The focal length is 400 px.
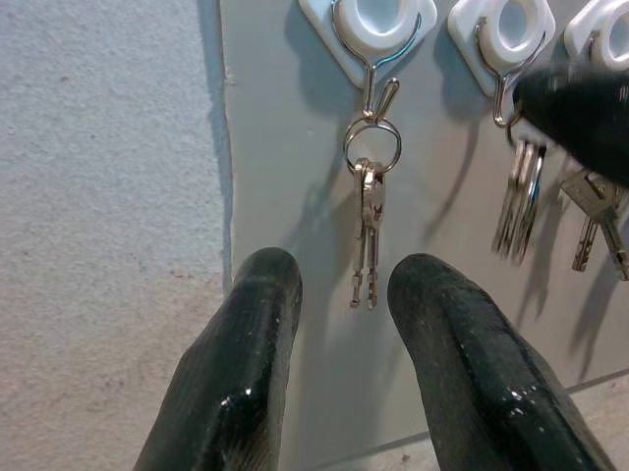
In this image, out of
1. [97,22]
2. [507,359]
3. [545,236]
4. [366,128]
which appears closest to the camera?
[507,359]

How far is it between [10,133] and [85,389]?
0.095m

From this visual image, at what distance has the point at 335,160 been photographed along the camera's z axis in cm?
15.0

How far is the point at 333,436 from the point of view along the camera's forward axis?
0.195m

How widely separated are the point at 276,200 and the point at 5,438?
133mm

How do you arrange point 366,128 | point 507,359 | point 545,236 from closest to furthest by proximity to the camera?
point 507,359 < point 366,128 < point 545,236

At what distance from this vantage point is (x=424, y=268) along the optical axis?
0.089 meters

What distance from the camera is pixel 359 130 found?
148 mm

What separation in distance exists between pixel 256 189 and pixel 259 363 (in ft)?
0.308

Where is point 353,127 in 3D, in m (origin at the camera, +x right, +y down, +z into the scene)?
(0.013, -0.041, 0.148)

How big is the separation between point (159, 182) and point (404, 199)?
95 mm

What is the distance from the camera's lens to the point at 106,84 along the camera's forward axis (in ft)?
0.407

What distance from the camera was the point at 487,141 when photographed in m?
0.171

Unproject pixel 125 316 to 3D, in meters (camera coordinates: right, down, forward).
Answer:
(-0.072, 0.029, 0.148)

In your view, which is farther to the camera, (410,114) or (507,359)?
(410,114)

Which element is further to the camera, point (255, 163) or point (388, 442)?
point (388, 442)

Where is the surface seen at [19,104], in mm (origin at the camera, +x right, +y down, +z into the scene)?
(-90, -40, 118)

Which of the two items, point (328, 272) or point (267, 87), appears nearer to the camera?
point (267, 87)

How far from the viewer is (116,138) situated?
5.09 inches

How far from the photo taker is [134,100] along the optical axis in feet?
0.418

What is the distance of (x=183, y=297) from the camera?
0.153 metres

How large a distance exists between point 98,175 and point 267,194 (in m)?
0.057
